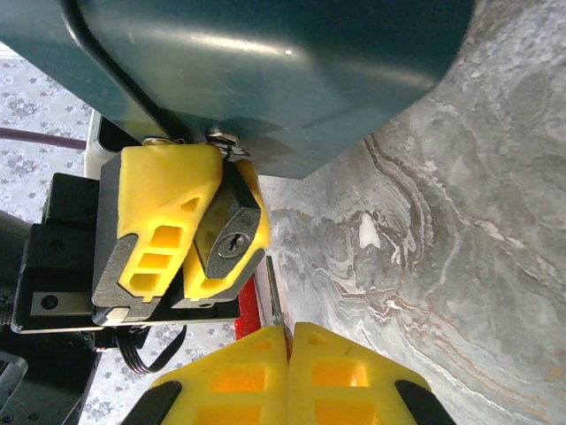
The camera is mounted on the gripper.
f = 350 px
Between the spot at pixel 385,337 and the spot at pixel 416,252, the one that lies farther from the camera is the spot at pixel 385,337.
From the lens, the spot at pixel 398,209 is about 14.4 centimeters away.
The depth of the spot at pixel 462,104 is 10.5 centimeters.
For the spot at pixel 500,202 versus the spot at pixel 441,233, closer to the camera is the spot at pixel 500,202.
